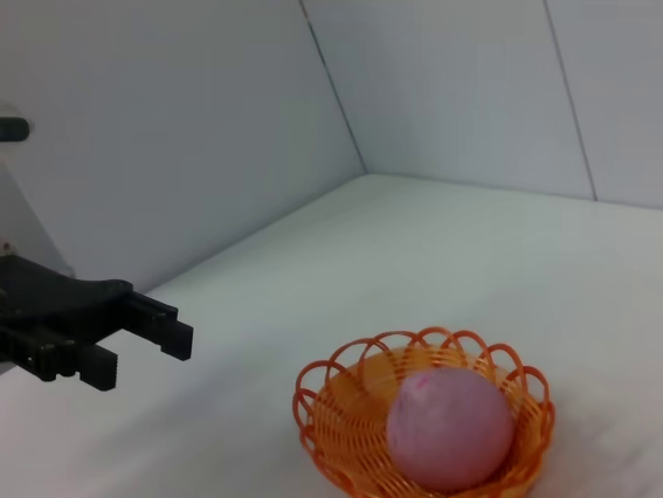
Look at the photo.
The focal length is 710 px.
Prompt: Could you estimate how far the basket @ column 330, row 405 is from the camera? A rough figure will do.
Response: 0.44 m

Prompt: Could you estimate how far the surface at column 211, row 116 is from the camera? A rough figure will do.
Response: 0.87 m

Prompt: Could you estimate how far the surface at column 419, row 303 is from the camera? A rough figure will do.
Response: 0.59 m

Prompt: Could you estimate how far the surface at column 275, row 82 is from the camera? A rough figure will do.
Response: 0.91 m

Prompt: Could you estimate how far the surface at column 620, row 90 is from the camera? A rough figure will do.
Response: 0.54 m

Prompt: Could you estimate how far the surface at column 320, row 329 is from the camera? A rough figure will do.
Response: 0.61 m

